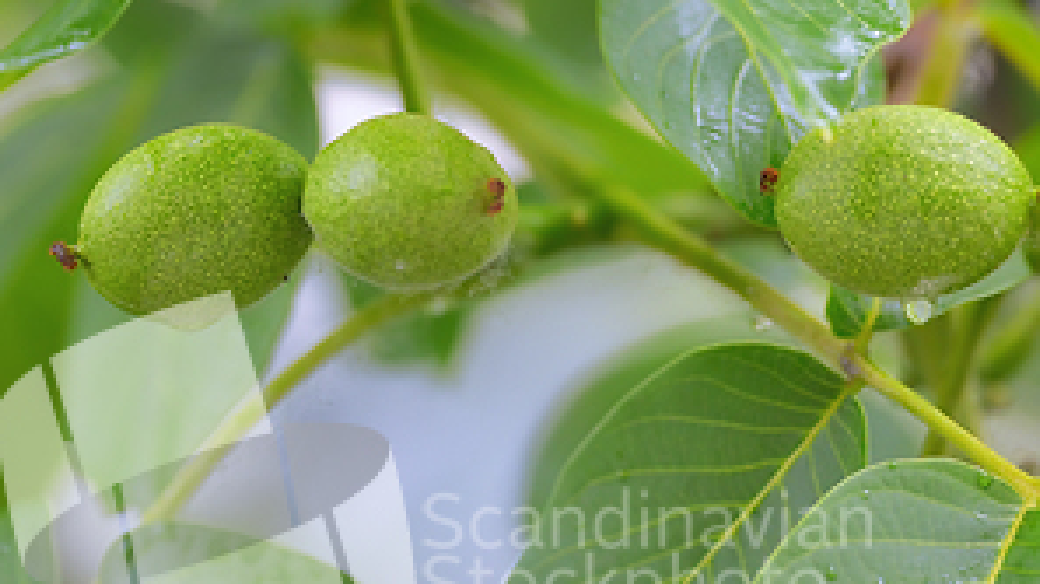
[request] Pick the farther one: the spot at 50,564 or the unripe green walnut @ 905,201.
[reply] the spot at 50,564
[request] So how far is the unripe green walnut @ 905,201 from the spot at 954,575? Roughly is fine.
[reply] 5cm
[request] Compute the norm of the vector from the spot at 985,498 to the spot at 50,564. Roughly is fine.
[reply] 18cm
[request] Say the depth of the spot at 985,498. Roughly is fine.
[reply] 25cm
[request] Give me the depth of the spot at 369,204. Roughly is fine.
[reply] 24cm
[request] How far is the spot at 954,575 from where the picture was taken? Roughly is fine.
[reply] 23cm
